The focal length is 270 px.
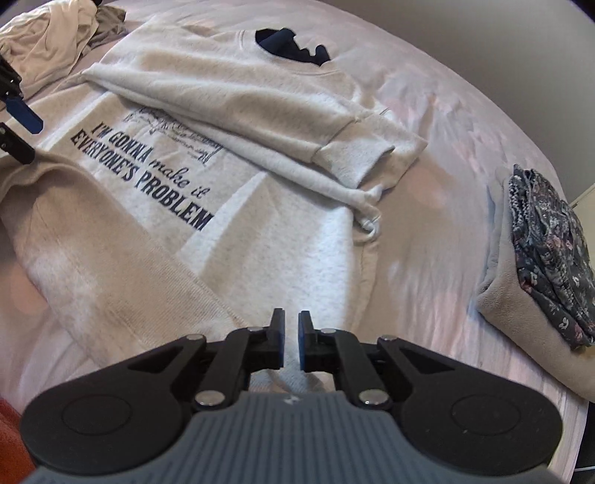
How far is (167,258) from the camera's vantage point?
19.8 cm

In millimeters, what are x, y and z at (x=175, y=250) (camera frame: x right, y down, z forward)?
(-98, -1, 217)

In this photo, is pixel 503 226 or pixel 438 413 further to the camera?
pixel 503 226

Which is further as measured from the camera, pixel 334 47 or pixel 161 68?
pixel 334 47

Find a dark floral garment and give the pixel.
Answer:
[547,253]

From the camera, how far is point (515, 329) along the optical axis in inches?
9.85

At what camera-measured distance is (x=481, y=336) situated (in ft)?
0.85

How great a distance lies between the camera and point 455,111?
519mm

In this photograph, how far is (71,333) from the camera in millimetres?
155

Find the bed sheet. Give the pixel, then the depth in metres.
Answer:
(446, 130), 0.442 metres

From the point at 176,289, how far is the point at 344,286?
128mm

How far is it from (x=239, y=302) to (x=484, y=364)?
27.9 centimetres

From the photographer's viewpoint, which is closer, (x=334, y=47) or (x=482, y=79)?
(x=334, y=47)

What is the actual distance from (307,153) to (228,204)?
94 mm

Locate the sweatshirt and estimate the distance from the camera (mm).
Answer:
(260,242), 244 mm

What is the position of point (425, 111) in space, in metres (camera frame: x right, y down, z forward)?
(0.263, -0.277, 0.454)

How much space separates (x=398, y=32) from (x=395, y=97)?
1.37 metres

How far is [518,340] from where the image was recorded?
0.26m

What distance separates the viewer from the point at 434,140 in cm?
40.6

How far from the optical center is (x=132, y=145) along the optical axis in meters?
0.25
